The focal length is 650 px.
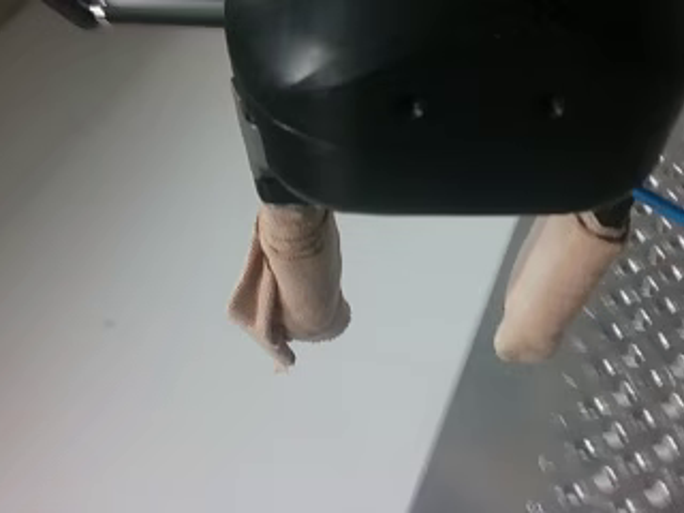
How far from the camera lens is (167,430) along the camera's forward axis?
43.17 inches

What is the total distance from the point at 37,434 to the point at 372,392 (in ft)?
1.957

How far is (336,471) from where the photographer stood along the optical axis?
3.186ft

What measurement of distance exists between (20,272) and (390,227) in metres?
0.814

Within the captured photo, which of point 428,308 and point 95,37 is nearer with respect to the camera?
point 428,308

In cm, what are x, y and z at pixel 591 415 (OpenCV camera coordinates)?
(10.7, 6.9, 27.1)

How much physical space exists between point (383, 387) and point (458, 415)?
0.764 meters

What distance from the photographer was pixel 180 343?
1207 mm

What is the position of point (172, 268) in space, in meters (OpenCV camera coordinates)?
(-0.340, 0.024, 1.337)

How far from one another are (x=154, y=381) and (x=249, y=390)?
18.4cm

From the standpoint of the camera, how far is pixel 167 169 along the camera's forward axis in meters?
1.545

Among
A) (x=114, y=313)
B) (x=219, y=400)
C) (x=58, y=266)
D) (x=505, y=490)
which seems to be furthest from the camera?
(x=58, y=266)

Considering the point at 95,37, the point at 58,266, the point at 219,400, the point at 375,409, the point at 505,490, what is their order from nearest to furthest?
the point at 505,490 < the point at 375,409 < the point at 219,400 < the point at 58,266 < the point at 95,37

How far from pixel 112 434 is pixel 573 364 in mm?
999

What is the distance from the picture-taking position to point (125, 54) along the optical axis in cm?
195.5

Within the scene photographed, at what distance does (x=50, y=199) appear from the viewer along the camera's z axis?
159.6 centimetres

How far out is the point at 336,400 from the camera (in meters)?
1.047

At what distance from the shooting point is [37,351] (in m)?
1.295

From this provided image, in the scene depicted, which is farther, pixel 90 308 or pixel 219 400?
pixel 90 308

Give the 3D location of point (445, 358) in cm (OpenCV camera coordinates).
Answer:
(16.9, 16.5, 104.3)

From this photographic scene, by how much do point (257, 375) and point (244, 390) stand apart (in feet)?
0.107

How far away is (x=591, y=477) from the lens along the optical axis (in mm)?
255
